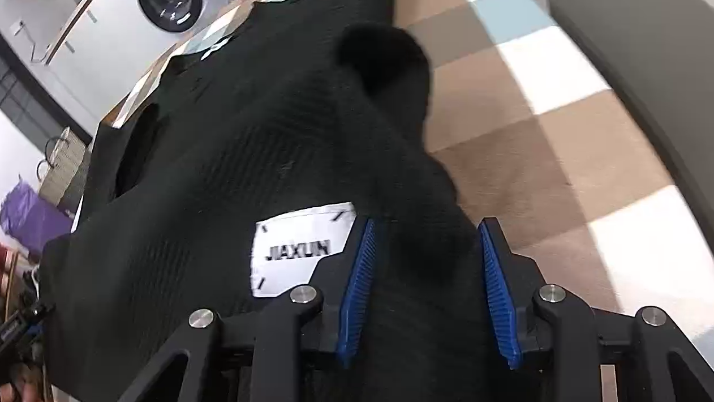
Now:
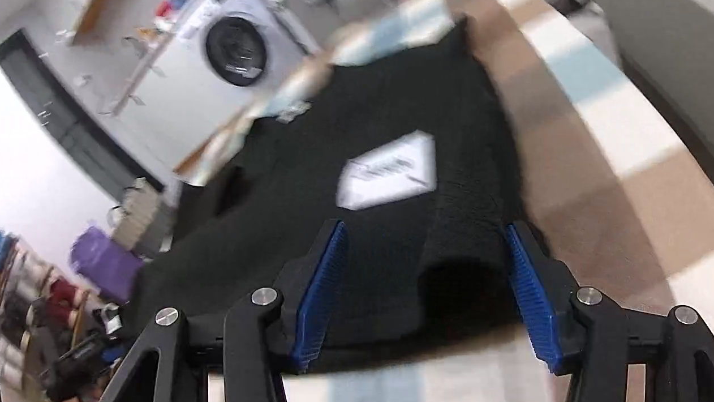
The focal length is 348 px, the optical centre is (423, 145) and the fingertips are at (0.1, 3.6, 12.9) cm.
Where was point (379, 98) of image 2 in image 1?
[298, 34]
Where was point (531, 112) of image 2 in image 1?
[450, 50]
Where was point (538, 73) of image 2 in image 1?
[464, 15]
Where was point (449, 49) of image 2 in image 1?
out of view
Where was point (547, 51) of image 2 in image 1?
out of view
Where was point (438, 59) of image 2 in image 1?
out of view
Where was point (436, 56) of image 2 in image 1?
out of view
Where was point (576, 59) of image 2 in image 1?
[504, 4]
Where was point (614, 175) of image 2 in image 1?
[532, 113]
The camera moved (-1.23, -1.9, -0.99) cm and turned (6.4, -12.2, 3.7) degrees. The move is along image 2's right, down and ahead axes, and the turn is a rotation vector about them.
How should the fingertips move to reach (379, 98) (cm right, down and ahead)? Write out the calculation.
Match in image 1: (298, 34)
Lens distortion: too large to triangulate
Depth by eye ≈ 31.6 cm
Right of the camera = (x - centre x) · depth / focal length = (379 - 423) · 31.6 / 348 = -4.0 cm
Down from the camera = (y - centre y) · depth / focal length = (98 - 145) · 31.6 / 348 = -4.3 cm
Offset = (right, down, depth) - fingertips = (-4.0, -4.3, 31.6) - (0.1, 3.6, 12.9) = (-4.1, -7.9, 18.7) cm
Between the fingers? no
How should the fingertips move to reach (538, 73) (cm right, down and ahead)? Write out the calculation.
Match in image 1: (464, 15)
Lens distortion: too large to triangulate
Depth by eye ≈ 25.1 cm
Right of the camera ≈ 8.8 cm
Down from the camera ≈ -5.4 cm
Offset = (right, down, depth) - fingertips = (8.8, -5.4, 25.1) - (0.1, 3.6, 12.9) = (8.7, -9.0, 12.2) cm
Between the fingers? no
